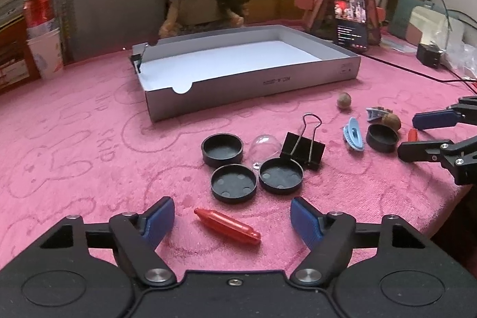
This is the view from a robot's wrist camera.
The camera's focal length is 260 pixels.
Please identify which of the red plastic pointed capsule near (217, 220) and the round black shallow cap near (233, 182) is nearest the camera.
That would be the red plastic pointed capsule.

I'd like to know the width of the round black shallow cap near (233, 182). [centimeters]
3.3 cm

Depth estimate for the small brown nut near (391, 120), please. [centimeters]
Roughly 22.9 cm.

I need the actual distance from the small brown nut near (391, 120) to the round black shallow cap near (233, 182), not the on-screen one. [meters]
Looks like 0.176 m.

